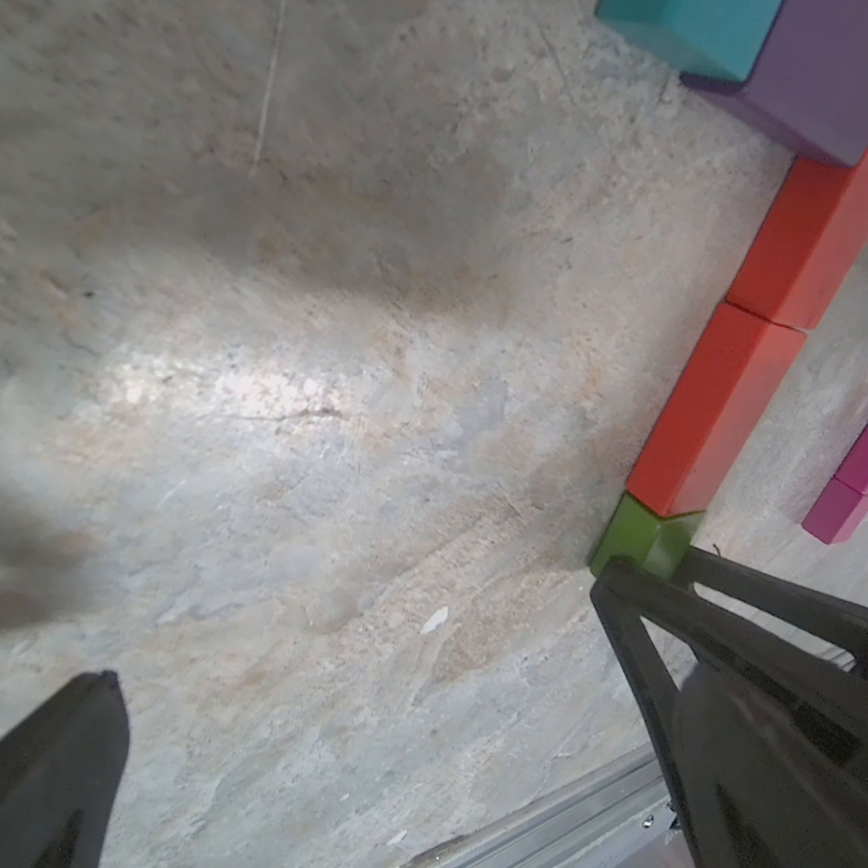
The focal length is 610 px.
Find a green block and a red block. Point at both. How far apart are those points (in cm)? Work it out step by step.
Green block: at (650, 540), depth: about 18.5 cm
Red block: at (747, 350), depth: about 16.5 cm
Gap in the image plane: about 5.7 cm
Depth gap = 18.5 - 16.5 = 2.0 cm
Straight-line distance = sqrt(gap in the image plane^2 + depth gap^2) = sqrt(5.7^2 + 2.0^2) = 6.0 cm
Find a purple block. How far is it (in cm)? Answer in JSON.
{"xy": [814, 96], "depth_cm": 12.4}
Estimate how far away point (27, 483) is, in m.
0.087
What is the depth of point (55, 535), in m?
0.093
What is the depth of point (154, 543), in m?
0.103
